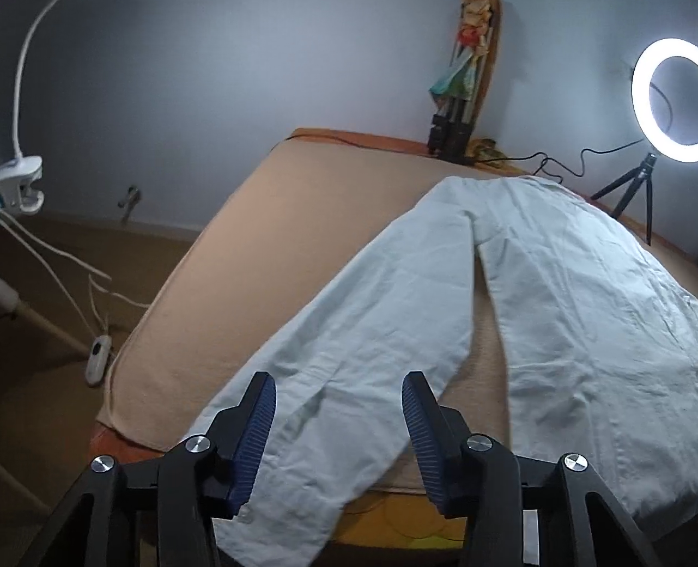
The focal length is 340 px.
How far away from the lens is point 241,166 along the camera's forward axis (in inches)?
26.41

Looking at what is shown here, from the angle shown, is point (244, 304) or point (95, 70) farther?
point (95, 70)

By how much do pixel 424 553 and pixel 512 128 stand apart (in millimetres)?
680

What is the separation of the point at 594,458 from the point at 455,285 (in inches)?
7.39

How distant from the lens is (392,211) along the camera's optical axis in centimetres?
39.3

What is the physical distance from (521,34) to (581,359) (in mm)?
553

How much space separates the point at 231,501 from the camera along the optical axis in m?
0.06

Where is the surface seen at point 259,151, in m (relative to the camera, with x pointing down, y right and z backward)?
(-0.277, -0.186, -0.644)

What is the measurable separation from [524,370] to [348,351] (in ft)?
0.45

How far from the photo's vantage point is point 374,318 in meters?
0.26

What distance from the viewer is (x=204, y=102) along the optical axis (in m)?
0.57

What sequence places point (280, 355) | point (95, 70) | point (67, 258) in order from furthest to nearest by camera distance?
1. point (67, 258)
2. point (95, 70)
3. point (280, 355)

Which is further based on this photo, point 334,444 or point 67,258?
point 67,258

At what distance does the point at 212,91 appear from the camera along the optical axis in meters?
0.55

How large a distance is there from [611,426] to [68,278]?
1.05 metres

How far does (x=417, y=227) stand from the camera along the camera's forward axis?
33.7cm

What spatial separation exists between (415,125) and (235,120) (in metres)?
0.36

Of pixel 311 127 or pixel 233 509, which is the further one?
pixel 311 127

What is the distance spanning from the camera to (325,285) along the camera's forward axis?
11.19 inches

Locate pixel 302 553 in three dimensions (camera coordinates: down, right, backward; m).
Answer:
(0.140, -0.023, -0.130)

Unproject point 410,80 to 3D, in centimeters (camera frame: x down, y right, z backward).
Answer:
(-36.5, 11.1, -51.5)

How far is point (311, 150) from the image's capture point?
0.51 metres

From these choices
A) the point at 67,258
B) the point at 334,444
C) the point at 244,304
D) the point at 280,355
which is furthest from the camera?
the point at 67,258
